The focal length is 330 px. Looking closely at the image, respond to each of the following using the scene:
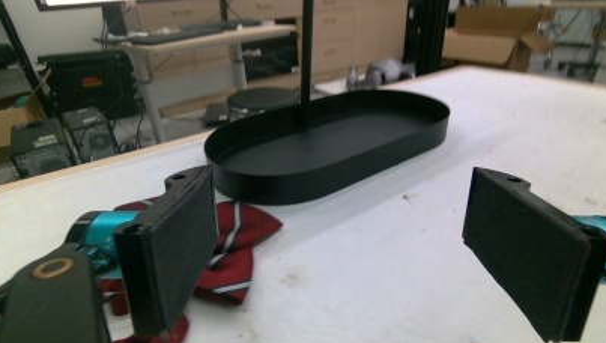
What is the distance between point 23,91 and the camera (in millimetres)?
2212

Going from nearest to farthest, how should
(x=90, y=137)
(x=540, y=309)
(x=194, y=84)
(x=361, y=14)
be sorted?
(x=540, y=309), (x=90, y=137), (x=194, y=84), (x=361, y=14)

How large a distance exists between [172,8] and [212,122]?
81.3 centimetres

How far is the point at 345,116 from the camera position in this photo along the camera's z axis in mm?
456

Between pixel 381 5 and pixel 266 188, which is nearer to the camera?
pixel 266 188

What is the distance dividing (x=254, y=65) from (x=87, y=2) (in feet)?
5.219

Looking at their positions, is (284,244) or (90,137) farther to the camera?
(90,137)

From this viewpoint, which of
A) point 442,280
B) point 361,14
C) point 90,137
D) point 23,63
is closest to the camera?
point 442,280

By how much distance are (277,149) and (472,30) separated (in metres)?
2.245

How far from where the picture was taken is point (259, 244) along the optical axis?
23.7 centimetres

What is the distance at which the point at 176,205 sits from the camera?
0.076 metres

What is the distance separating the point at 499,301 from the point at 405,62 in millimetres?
4125

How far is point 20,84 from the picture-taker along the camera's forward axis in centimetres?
221.8

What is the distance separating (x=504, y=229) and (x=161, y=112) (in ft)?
8.689

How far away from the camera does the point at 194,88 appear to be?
1913mm

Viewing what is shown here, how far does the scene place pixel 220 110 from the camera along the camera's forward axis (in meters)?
2.472

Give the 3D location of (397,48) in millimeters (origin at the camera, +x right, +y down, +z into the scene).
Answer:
(1102, -1424, 3753)

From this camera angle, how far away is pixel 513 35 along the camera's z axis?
6.067ft

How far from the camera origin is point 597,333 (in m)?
0.164

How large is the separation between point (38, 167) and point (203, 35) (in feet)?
2.785

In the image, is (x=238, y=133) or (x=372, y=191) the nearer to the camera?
(x=372, y=191)

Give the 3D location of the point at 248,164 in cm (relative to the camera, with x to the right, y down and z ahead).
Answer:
(-5.7, -0.7, 34.6)

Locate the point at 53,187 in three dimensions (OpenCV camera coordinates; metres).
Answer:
(-0.248, 0.016, 0.327)
